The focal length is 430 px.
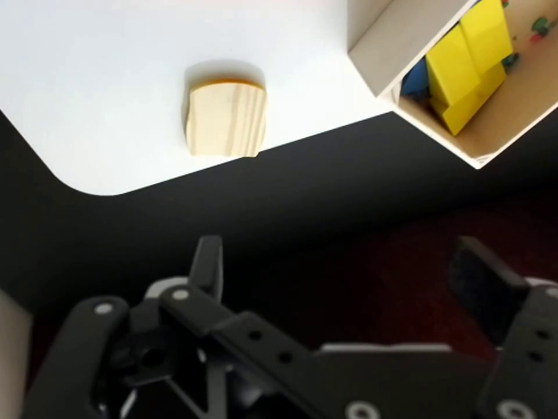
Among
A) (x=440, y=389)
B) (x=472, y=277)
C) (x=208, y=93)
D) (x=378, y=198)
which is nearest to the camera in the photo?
(x=440, y=389)

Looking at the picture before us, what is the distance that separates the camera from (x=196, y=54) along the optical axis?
301 mm

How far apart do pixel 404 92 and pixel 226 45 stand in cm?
13.8

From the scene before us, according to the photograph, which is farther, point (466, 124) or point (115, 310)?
point (466, 124)

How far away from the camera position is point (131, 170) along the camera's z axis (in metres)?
0.360

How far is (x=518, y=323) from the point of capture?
0.100 metres

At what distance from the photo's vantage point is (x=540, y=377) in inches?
3.23

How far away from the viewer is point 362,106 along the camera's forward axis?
0.367 metres

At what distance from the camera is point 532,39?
349mm

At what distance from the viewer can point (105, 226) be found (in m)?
0.759

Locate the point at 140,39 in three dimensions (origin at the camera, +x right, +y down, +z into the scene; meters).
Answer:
(-0.094, -0.115, 0.284)

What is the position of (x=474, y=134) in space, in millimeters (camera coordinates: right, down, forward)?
(161, -62, 363)

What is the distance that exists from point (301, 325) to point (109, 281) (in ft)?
1.335

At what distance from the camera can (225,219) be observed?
32.03 inches

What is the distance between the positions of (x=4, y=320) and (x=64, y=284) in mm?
126

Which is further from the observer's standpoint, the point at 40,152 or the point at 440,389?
the point at 40,152

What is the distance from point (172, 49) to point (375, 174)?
0.583 meters

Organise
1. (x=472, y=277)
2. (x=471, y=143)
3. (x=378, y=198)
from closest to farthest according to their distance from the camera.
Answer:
(x=472, y=277) < (x=471, y=143) < (x=378, y=198)

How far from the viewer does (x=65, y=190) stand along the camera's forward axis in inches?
26.76

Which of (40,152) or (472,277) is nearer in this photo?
(472,277)

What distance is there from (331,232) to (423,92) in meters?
0.586

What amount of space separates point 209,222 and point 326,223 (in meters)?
0.245

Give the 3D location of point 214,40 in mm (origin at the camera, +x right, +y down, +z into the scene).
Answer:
(-46, -118, 297)
